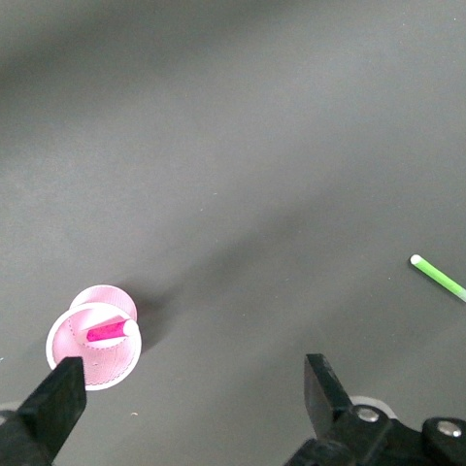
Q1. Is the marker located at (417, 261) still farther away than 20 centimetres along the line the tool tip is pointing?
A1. Yep.

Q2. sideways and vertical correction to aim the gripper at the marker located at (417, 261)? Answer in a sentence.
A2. Shift it 27.4 centimetres to the right and 0.0 centimetres up.

